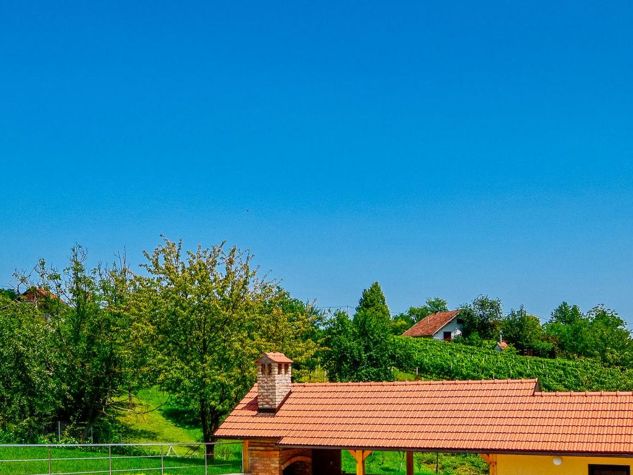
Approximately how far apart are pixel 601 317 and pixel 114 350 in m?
45.1

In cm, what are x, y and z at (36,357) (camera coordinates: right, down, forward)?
(-1124, 485, 2820)

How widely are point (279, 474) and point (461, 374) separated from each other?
74.1ft

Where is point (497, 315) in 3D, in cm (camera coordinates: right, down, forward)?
(1876, 830, 7428)

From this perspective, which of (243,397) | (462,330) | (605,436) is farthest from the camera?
(462,330)

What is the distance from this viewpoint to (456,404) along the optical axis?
1898 centimetres

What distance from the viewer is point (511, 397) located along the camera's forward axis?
61.4 ft

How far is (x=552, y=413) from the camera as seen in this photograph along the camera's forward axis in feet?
57.5

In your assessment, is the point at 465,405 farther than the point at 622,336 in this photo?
No

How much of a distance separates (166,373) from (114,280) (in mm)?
6175

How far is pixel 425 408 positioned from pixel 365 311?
22.7 meters

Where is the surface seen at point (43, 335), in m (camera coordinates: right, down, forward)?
(-11.33, 4.11, 29.18)

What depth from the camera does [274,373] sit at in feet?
67.4

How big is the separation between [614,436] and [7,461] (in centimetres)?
1361

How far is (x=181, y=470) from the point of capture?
22264 millimetres

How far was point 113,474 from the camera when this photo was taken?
2048 cm

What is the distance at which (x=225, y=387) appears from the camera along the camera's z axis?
1070 inches

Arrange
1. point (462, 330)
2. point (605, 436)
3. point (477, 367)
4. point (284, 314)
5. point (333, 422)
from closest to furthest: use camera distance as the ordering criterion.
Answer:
1. point (605, 436)
2. point (333, 422)
3. point (284, 314)
4. point (477, 367)
5. point (462, 330)

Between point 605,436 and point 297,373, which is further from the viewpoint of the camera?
point 297,373

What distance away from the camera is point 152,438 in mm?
33203

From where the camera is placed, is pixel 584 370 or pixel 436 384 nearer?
pixel 436 384

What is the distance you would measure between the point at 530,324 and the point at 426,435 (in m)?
53.7

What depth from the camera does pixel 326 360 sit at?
118ft
